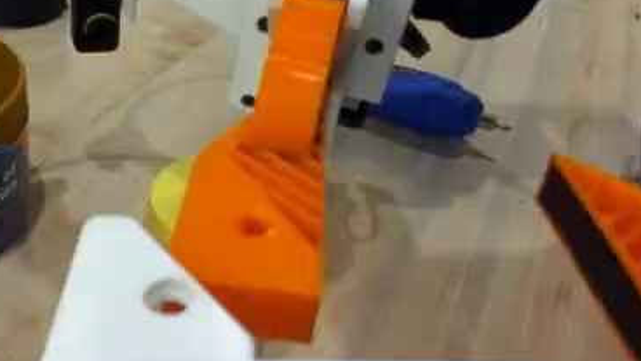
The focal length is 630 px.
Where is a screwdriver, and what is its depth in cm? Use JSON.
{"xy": [425, 105], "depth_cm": 47.6}
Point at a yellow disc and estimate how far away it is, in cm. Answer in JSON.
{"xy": [168, 189], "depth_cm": 40.3}
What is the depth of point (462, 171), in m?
0.468
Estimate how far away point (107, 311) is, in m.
0.127
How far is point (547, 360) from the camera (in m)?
0.339
